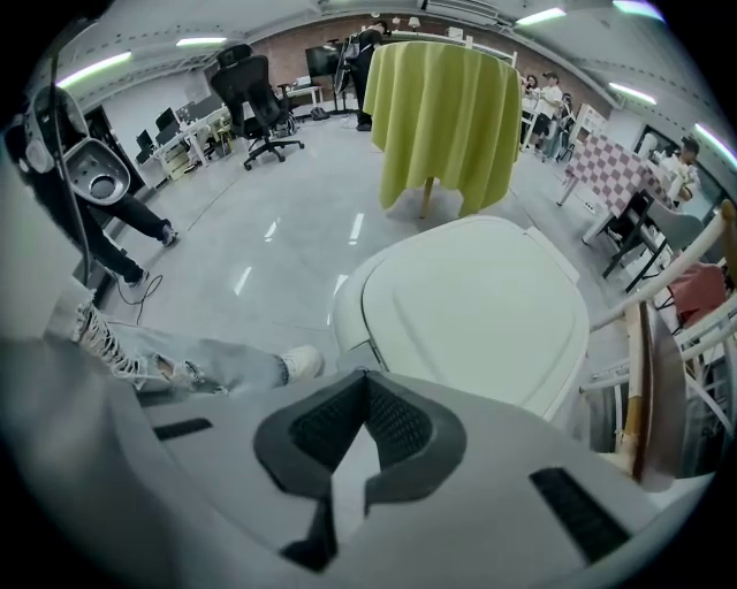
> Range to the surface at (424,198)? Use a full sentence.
The distance from the camera to the surface at (424,198) comes out to 30.2 inches.
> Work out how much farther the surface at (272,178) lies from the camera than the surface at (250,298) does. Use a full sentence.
The extra depth of the surface at (272,178) over the surface at (250,298) is 22.1 inches.
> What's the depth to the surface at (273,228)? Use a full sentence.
The z-distance from the camera to the surface at (273,228) is 33.1 inches.
